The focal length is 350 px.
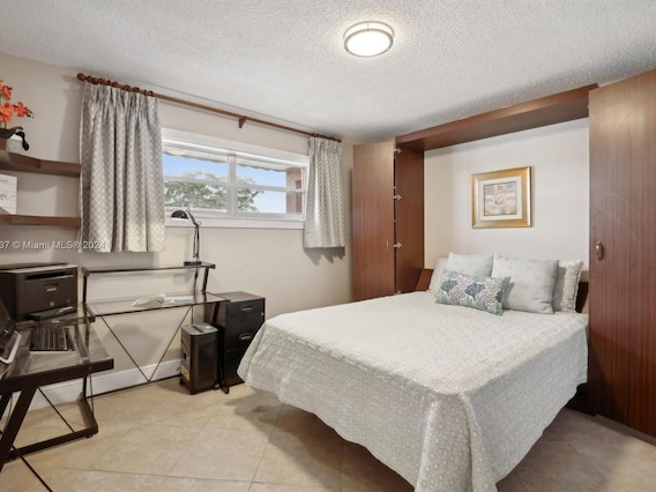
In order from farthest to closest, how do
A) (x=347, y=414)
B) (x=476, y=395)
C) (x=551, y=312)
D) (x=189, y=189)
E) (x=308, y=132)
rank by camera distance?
(x=308, y=132)
(x=189, y=189)
(x=551, y=312)
(x=347, y=414)
(x=476, y=395)

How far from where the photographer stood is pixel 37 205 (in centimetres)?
237

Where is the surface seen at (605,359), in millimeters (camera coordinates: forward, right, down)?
(2301, 1843, 754)

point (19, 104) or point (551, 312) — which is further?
point (551, 312)

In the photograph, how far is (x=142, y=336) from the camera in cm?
283

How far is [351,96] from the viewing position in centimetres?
294

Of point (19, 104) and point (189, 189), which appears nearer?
point (19, 104)

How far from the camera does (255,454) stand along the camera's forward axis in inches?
75.2

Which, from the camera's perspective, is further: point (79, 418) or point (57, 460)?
point (79, 418)

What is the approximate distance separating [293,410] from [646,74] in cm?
311

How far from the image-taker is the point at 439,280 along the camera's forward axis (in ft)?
10.9

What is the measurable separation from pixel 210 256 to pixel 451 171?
8.60ft

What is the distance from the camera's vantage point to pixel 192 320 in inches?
122

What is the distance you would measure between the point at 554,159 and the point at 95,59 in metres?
3.63

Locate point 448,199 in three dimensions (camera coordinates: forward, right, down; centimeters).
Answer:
(375, 131, -51)

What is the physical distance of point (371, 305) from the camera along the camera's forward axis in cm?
276

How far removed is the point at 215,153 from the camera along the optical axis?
3.24 m

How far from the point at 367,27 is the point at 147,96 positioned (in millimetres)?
1809

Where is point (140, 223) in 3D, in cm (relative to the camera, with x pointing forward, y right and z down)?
(266, -144, -17)

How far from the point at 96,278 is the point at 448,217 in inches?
130

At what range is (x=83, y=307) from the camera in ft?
7.60

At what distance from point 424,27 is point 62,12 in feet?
6.47

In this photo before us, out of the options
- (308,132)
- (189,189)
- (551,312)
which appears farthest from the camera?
(308,132)
